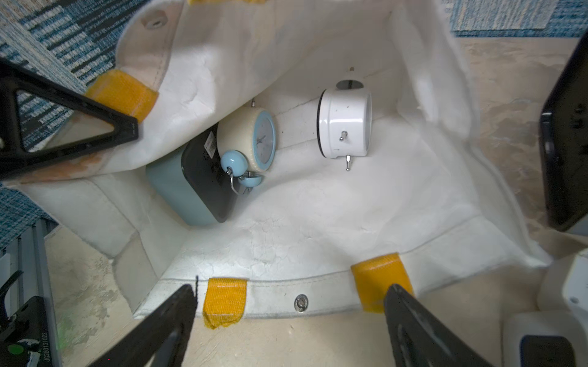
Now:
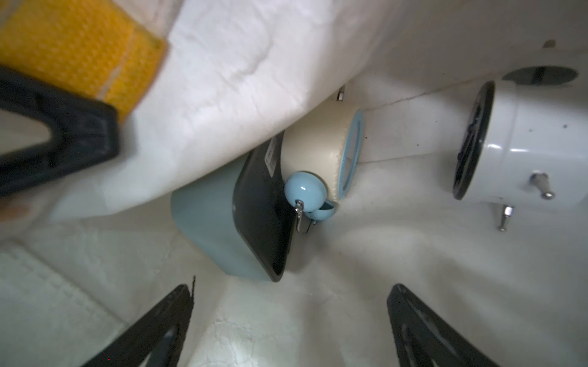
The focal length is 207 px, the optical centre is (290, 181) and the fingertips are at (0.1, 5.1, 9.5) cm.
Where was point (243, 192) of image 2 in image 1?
[188, 161]
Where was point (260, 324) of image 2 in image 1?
[210, 246]
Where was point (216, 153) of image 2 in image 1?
[179, 134]
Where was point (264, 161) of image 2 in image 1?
[203, 147]
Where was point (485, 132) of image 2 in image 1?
[319, 114]
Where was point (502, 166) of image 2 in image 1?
[329, 131]
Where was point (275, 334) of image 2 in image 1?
[219, 248]
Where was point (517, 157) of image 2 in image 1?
[333, 125]
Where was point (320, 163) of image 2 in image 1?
[240, 144]
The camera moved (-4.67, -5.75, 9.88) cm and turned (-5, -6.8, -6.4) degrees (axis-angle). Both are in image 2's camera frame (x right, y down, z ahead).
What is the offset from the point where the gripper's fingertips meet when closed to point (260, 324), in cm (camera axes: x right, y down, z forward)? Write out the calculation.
In image 1: (210, 246)
Lens distortion: small
Corrected for the turn = (210, 246) rotated by (5, 6.8, 6.4) degrees = (233, 217)
Parallax in y = 217 - 324 = -107 px
Pixels from centre = 217 - 181 = 36 px
Depth = (focal length · move down - pixels from centre · move ahead) / parallax = (207 · (-5.75) - 36 · 9.88) / (-107) = (-1190.25 - 355.68) / (-107) = -1545.93 / (-107) = 14.4 cm
Right of the camera ≈ -2.1 cm
Down from the camera ≈ 9.2 cm
Offset = (right, down, depth) - fingertips = (-2.1, 9.2, 14.4) - (0.1, 5.1, 9.5) = (-2.2, 4.1, 4.9) cm
Would closing now pinch that exact spot? no
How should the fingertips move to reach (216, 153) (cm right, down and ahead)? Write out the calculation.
In image 1: (179, 134)
Lens distortion: small, but non-square pixels can throw off triangulation
Depth ≈ 8.3 cm
Right of the camera = (x - centre x) · depth / focal length = (216 - 290) · 8.3 / 207 = -3.0 cm
Down from the camera = (y - centre y) · depth / focal length = (153 - 181) · 8.3 / 207 = -1.1 cm
Offset = (right, down, depth) - fingertips = (-3.0, -1.1, 8.3) - (0.1, 5.1, 9.5) = (-3.1, -6.2, -1.2) cm
Would closing now pinch that exact spot? no
